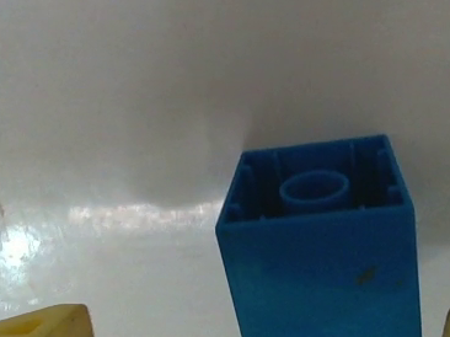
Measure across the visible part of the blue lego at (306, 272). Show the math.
Actual span ≈ 3.1 cm
Endpoints: (229, 282), (415, 260)
Apparent span = sqrt((415 - 229)^2 + (282 - 260)^2) = 187 px
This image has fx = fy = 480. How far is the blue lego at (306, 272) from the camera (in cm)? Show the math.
Depth = focal length * actual span / apparent span = 480 * 3.1 / 187 = 8.0 cm
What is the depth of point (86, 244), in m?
0.120
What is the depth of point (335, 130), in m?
0.102
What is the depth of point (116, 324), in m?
0.130
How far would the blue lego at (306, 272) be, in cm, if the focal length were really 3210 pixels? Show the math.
Depth = focal length * actual span / apparent span = 3210 * 3.1 / 187 = 53.2 cm
